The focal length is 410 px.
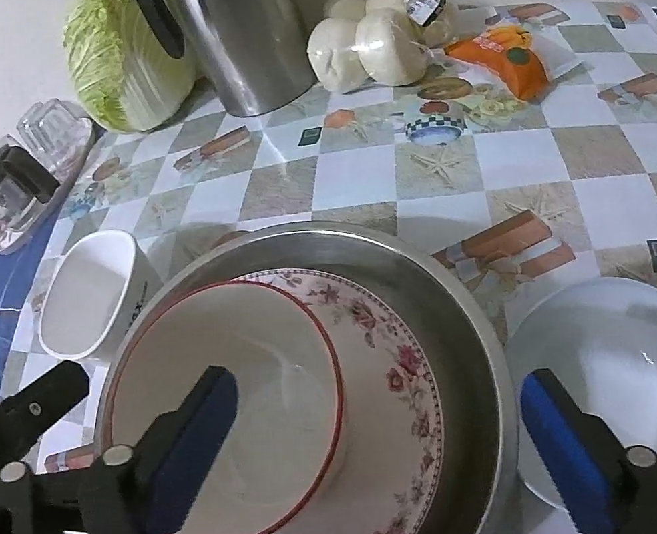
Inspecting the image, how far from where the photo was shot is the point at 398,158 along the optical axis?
0.325m

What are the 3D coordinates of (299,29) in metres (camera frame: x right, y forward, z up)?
(-0.037, 0.387, 0.253)

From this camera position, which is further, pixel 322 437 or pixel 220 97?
pixel 220 97

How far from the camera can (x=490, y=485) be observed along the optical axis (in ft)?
0.456

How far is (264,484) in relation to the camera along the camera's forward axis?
204 mm

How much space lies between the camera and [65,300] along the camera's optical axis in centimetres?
30.7

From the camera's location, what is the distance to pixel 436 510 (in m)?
0.142

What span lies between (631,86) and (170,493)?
0.446m

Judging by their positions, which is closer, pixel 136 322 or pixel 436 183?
pixel 136 322

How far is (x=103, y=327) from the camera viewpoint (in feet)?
1.111

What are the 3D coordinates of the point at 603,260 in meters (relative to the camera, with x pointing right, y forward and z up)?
(0.178, 0.223, 0.003)

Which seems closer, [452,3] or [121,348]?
[121,348]

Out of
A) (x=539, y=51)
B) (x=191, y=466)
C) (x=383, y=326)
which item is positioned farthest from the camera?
(x=539, y=51)

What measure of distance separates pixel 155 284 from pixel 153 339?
0.423 ft

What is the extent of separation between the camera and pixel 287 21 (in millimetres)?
371

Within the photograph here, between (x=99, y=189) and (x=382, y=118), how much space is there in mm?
369

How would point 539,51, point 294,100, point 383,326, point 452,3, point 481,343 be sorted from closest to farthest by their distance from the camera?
point 481,343 < point 383,326 < point 539,51 < point 452,3 < point 294,100

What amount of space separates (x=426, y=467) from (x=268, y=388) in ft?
0.355

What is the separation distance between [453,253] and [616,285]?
0.117 m

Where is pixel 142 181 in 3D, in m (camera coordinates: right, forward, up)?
(-0.220, 0.440, 0.098)

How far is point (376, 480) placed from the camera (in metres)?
0.176

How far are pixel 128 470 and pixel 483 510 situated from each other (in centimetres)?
13.1

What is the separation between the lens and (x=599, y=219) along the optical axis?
9.35 inches
